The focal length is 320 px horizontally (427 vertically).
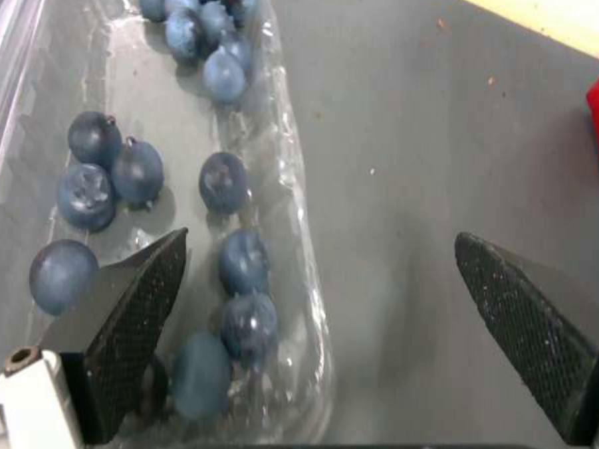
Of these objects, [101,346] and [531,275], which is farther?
[531,275]

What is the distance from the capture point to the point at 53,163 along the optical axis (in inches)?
5.48

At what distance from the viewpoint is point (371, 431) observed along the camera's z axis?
11.6cm

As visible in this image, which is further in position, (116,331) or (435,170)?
(435,170)

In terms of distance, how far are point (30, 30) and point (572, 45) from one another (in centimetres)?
40.2

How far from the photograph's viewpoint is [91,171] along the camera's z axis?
0.123 m

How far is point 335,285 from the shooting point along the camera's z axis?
0.453ft

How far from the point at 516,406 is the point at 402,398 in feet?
0.162

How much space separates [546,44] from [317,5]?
20.1cm

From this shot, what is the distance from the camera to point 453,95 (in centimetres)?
21.6

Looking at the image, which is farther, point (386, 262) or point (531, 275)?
point (386, 262)

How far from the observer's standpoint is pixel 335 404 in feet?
0.386

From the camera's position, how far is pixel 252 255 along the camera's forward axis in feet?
0.397

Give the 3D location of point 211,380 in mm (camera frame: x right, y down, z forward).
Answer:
(-28, 37, 102)

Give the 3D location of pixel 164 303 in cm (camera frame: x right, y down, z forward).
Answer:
(-4.3, 1.9, 10.1)

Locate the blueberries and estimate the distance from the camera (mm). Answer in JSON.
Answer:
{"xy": [136, 171], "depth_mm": 126}

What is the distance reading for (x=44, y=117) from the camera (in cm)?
14.8

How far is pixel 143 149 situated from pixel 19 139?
2.52 inches
